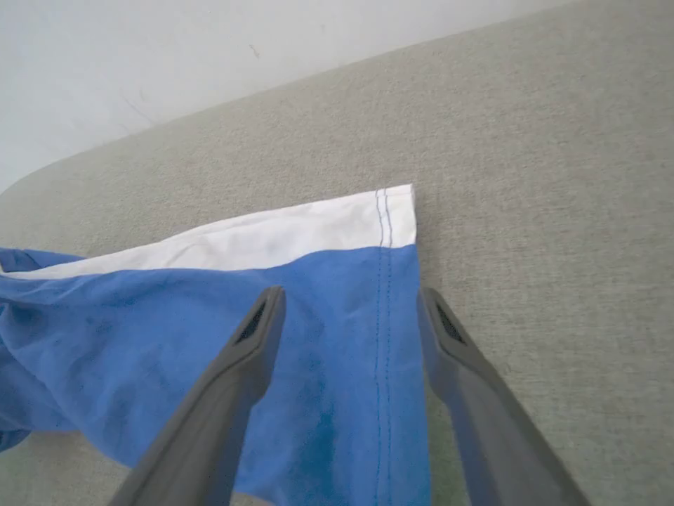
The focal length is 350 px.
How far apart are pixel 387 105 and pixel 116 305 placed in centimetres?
23.1

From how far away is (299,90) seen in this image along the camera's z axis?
35.5 cm

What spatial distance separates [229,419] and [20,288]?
0.720 feet

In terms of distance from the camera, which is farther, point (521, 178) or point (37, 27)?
point (37, 27)

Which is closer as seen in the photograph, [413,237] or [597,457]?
[597,457]

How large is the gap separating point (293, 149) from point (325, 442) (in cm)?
21.4

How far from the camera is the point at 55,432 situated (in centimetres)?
21.4

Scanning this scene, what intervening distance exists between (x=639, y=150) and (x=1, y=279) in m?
0.370

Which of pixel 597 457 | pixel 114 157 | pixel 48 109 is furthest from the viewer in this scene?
pixel 48 109

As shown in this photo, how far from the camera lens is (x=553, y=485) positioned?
2.04 inches

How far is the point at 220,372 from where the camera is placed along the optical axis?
0.076 meters

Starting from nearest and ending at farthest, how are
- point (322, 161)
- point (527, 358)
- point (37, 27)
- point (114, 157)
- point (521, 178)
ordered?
point (527, 358) → point (521, 178) → point (322, 161) → point (114, 157) → point (37, 27)

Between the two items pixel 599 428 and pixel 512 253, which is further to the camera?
pixel 512 253

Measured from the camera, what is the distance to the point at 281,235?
0.664 feet

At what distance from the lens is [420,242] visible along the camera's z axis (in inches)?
7.23

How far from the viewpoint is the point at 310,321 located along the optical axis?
164mm

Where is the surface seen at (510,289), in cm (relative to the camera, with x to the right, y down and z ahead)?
(7.9, 1.7, 15.5)

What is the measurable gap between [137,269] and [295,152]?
0.140 m

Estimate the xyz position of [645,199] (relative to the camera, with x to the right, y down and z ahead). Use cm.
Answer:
(14.6, -2.5, 15.4)

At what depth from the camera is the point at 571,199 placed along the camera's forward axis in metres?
0.167

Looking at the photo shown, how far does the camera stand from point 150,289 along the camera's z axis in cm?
19.5

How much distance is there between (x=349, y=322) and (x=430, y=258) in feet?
0.188

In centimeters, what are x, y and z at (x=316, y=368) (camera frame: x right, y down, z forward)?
(-0.9, 5.0, 15.0)
